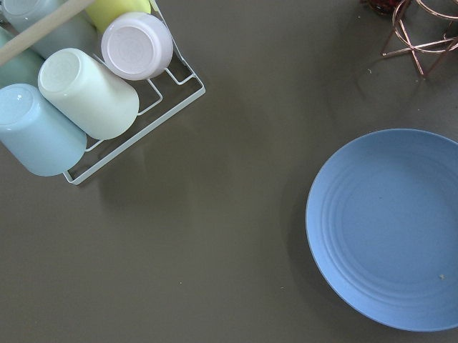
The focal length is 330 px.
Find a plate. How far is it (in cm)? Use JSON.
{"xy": [382, 210], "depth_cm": 40.3}
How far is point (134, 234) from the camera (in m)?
0.441
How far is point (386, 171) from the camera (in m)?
0.411
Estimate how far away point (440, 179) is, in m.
0.398
